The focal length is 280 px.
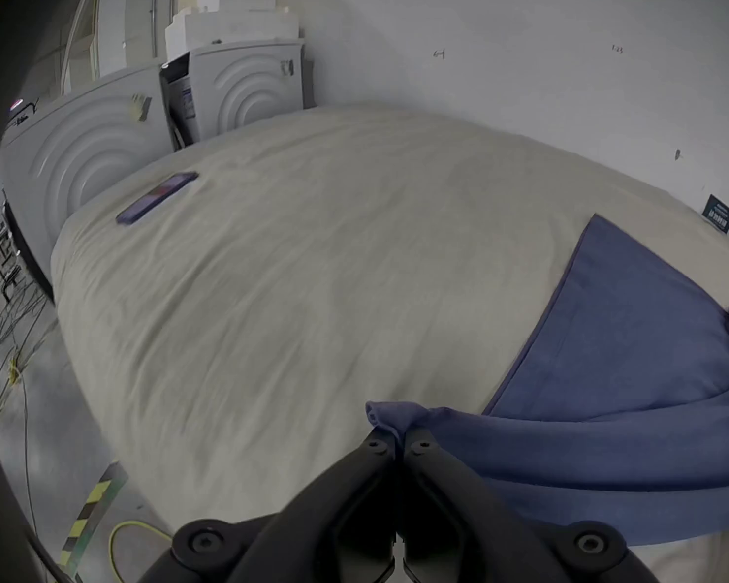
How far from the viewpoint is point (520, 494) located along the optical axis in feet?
0.321

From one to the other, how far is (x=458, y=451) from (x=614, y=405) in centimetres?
12.3

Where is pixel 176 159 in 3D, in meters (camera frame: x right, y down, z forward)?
(-0.476, -0.329, 0.552)

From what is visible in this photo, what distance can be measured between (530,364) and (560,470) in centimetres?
7.3

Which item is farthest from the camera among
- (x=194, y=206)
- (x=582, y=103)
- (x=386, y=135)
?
(x=582, y=103)

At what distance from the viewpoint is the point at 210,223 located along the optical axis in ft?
0.980

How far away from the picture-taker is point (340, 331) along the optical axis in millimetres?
183

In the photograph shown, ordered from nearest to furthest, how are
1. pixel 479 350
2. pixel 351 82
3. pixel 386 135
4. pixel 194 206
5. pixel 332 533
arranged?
pixel 332 533
pixel 479 350
pixel 194 206
pixel 386 135
pixel 351 82

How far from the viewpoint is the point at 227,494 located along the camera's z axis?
0.110 meters

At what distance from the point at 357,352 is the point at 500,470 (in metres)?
0.109

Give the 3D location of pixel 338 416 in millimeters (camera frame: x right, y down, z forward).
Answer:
(-15, 68, 142)

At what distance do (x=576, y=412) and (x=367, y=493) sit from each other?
14.7 centimetres

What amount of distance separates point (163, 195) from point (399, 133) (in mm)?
495

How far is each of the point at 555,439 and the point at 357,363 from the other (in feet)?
0.413

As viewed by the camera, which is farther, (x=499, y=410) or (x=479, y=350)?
(x=479, y=350)

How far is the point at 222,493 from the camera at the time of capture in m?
0.110

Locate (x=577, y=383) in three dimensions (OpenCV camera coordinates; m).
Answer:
(0.141, 0.062, 0.143)

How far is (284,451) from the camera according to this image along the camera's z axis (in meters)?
0.128

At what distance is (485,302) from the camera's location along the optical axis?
0.197m

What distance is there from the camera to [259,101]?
0.900 meters

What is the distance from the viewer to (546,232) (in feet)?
0.878

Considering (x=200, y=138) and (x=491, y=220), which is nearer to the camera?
(x=491, y=220)

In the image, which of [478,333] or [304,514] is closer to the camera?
[304,514]
